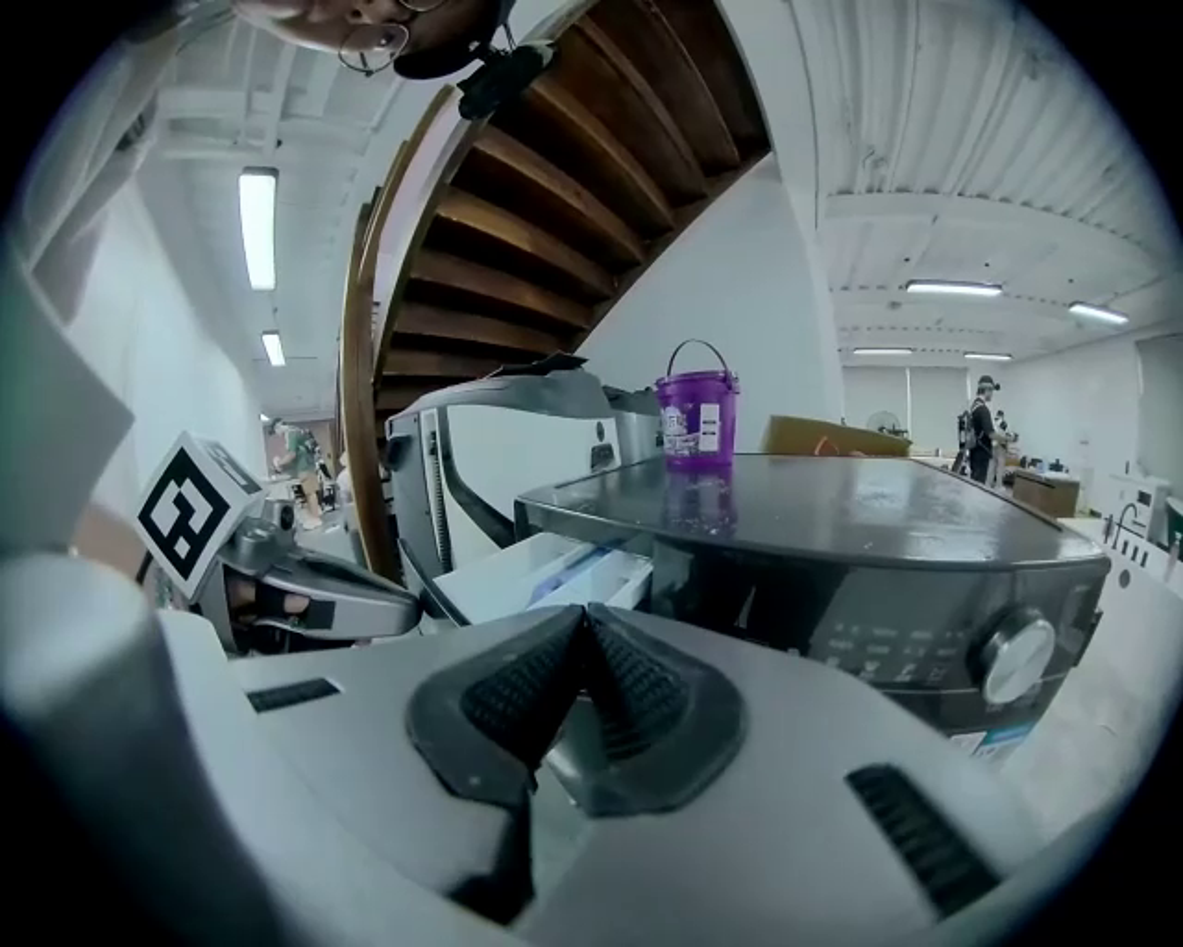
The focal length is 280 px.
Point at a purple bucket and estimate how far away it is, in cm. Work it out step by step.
Pixel: (697, 418)
Opposite edges: (660, 404), (734, 404)
Size in the image = 734 - 660 = 74 px
True size ~ 13.9 cm
Distance = focal length * true size / size in the image = 280 * 13.9 / 74 = 52.6 cm
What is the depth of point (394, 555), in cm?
134.9
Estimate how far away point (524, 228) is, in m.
1.024
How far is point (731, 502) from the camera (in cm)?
27.2
